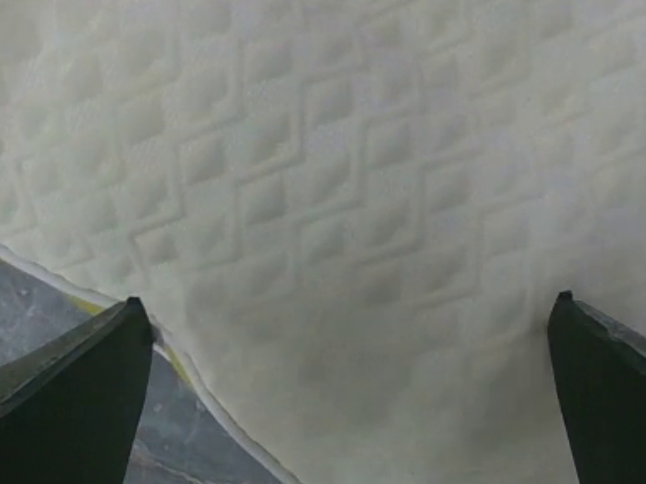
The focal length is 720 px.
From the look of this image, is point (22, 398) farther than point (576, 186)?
No

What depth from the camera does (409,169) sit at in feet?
0.51

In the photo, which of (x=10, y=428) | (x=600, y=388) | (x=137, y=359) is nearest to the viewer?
(x=10, y=428)

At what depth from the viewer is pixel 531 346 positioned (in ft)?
0.50

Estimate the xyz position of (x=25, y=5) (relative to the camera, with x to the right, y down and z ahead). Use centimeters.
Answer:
(-6.3, -5.1, 15.7)

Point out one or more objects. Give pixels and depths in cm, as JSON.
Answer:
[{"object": "pillow", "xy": [454, 82], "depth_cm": 15.9}]

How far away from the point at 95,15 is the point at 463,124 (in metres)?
0.08

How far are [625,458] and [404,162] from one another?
75 mm

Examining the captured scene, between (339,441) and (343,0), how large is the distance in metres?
0.10

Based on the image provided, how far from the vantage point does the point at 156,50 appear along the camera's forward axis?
157 mm

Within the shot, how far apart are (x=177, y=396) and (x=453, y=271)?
0.425 ft

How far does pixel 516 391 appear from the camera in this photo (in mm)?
154

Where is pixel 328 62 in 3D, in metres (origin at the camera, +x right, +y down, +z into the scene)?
(0.001, -0.039, 0.157)

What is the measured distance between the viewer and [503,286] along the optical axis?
0.502 feet

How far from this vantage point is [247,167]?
15.7 cm

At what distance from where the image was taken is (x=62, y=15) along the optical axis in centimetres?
15.6

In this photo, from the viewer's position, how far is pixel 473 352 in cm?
15.4

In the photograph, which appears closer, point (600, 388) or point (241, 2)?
point (600, 388)
